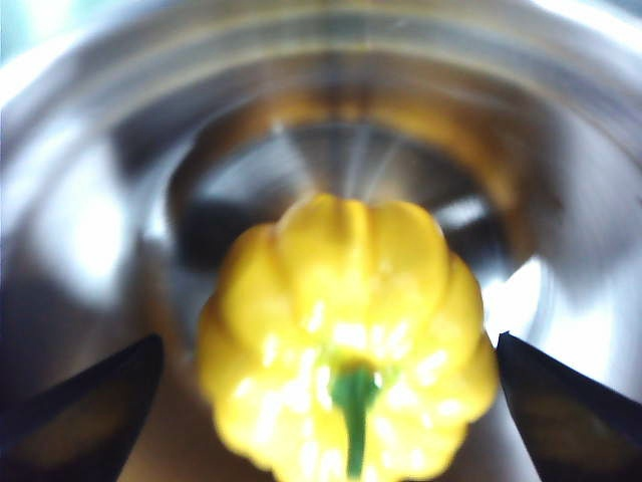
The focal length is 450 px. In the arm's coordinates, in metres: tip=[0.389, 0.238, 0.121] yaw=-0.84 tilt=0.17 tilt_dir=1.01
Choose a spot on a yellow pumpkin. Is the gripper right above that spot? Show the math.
Yellow pumpkin: pixel (346, 393)
Spot straight below the gripper: (332, 348)
Gap right in the picture ≈ 0.004 m
Gap up in the picture ≈ 0.002 m
Picture right, in the arm's axes = (cos(yaw), sin(yaw)) = (cos(-0.84), sin(-0.84)) = (0.667, -0.745)
Picture up, in the arm's axes = (-sin(yaw), cos(yaw)) = (0.745, 0.667)
Move = gap right · picture right + gap up · picture up = 0.004 · (0.667, -0.745) + 0.002 · (0.745, 0.667) = (0.004, -0.002) m
Target = tip + move = (0.389, 0.238) + (0.004, -0.002) = (0.393, 0.236) m
Length of the move = √(0.004² + (-0.002)²) = 0.004 m
Lined up (within 0.02 m)? 0.004 < 0.02, so yes
